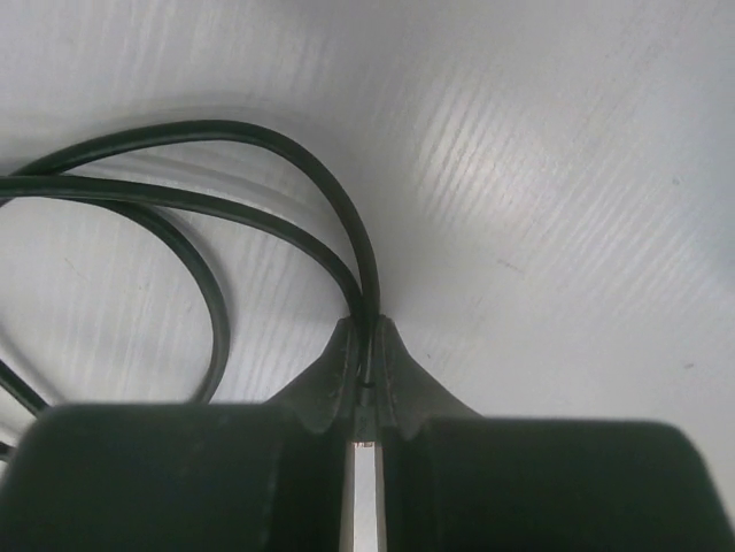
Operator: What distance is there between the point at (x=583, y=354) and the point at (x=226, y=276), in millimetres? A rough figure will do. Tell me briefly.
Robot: It comes to 131 millimeters.
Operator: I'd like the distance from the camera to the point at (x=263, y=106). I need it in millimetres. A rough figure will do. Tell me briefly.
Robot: 125 millimeters, roughly.
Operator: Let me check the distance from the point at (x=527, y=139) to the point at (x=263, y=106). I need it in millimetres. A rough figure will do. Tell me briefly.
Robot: It comes to 77 millimeters.
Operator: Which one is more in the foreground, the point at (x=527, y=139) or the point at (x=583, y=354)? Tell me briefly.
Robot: It's the point at (x=527, y=139).
